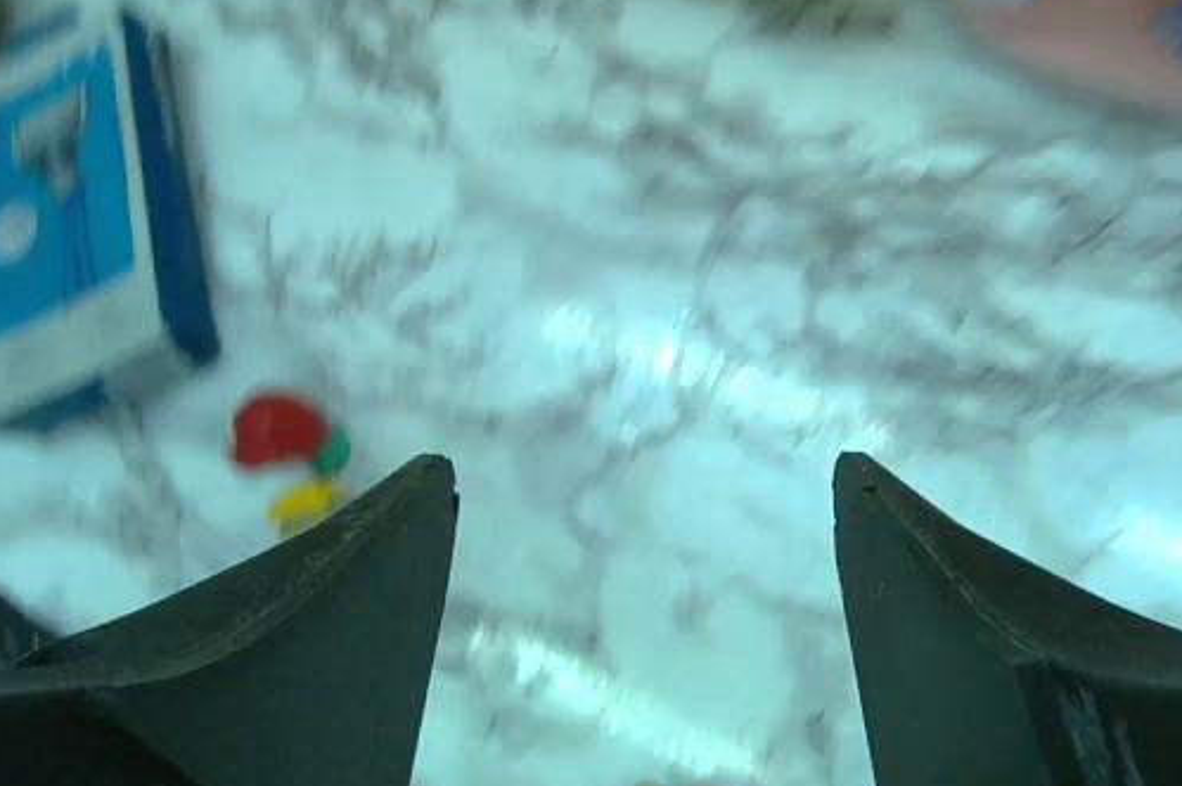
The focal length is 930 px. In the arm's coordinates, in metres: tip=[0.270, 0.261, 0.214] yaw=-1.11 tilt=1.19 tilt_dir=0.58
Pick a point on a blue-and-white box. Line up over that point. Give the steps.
Blue-and-white box: at (86, 290)
Going straight down, the gripper lands at: (828, 561)
Error right in the image ~ -0.327 m
Error up in the image ~ 0.130 m
Image right, in the arm's axes = (cos(yaw), sin(yaw)) = (cos(-1.11), sin(-1.11)) = (0.445, -0.896)
Image up, in the arm's axes = (-sin(yaw), cos(yaw)) = (0.896, 0.445)
Move = error right * image right + error up * image up = -0.327 * (0.445, -0.896) + 0.130 * (0.896, 0.445) = (-0.029, 0.351) m
Target = tip + move = (0.270, 0.261) + (-0.029, 0.351) = (0.241, 0.612) m
Length of the move = sqrt((-0.029)**2 + 0.351**2) = 0.352 m
Lined up to begin with (within 0.02 m)? 0.352 >= 0.02, so no
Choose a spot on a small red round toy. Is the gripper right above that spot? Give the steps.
Small red round toy: at (275, 429)
Going straight down, the gripper lands at: (828, 561)
Error right in the image ~ -0.201 m
Error up in the image ~ 0.053 m
Image right, in the arm's axes = (cos(yaw), sin(yaw)) = (cos(-1.11), sin(-1.11)) = (0.445, -0.896)
Image up, in the arm's axes = (-sin(yaw), cos(yaw)) = (0.896, 0.445)
Move = error right * image right + error up * image up = -0.201 * (0.445, -0.896) + 0.053 * (0.896, 0.445) = (-0.042, 0.204) m
Target = tip + move = (0.270, 0.261) + (-0.042, 0.204) = (0.228, 0.465) m
Length of the move = sqrt((-0.042)**2 + 0.204**2) = 0.208 m
Lined up (within 0.02 m)? 0.208 >= 0.02, so no
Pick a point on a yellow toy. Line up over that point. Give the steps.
Yellow toy: at (323, 491)
Going straight down, the gripper lands at: (828, 561)
Error right in the image ~ -0.178 m
Error up in the image ~ 0.028 m
Image right, in the arm's axes = (cos(yaw), sin(yaw)) = (cos(-1.11), sin(-1.11)) = (0.445, -0.896)
Image up, in the arm's axes = (-sin(yaw), cos(yaw)) = (0.896, 0.445)
Move = error right * image right + error up * image up = -0.178 * (0.445, -0.896) + 0.028 * (0.896, 0.445) = (-0.054, 0.172) m
Target = tip + move = (0.270, 0.261) + (-0.054, 0.172) = (0.216, 0.433) m
Length of the move = sqrt((-0.054)**2 + 0.172**2) = 0.180 m
Lined up to begin with (within 0.02 m)? 0.180 >= 0.02, so no
